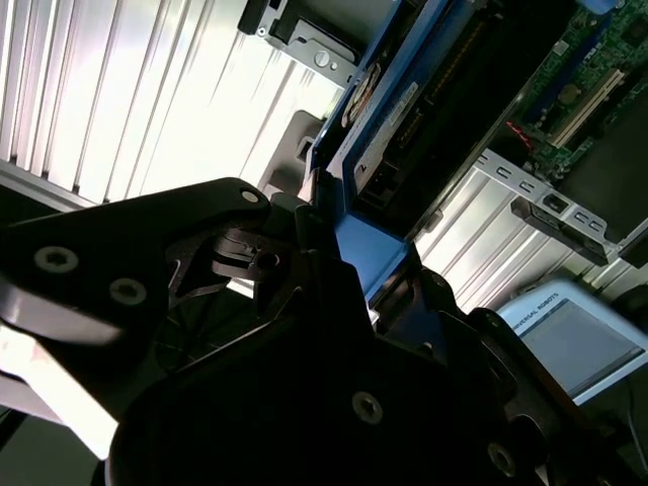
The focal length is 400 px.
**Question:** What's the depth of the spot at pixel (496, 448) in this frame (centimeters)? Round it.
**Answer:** approx. 7 cm

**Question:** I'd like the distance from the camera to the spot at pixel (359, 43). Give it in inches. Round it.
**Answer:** approx. 10 in

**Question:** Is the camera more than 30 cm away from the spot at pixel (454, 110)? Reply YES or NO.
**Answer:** NO

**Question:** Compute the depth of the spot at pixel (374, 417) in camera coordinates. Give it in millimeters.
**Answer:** approx. 67 mm

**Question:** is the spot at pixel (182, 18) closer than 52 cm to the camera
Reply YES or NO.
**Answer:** YES

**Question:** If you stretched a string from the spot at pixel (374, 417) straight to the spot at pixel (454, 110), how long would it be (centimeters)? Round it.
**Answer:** approx. 9 cm

